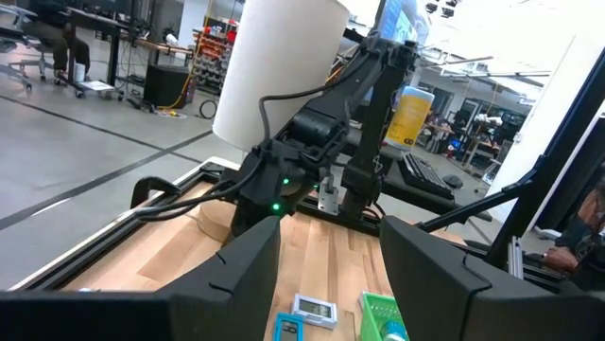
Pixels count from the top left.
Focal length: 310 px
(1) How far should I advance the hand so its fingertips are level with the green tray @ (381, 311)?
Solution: 23.3 centimeters.
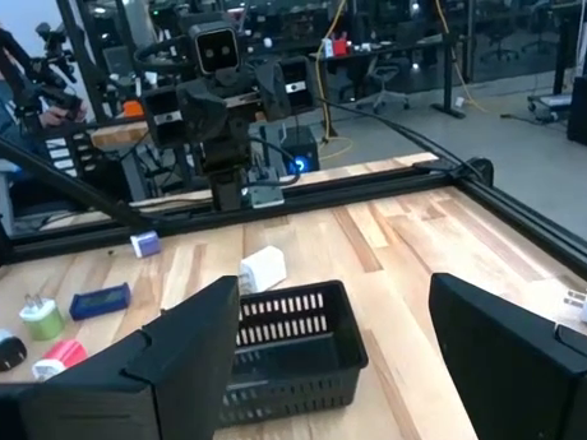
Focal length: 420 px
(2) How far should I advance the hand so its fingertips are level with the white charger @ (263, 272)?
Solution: 32.9 centimeters.
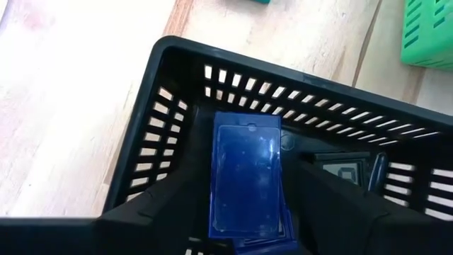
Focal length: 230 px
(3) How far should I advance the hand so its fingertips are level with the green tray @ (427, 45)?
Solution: 4.0 centimeters.
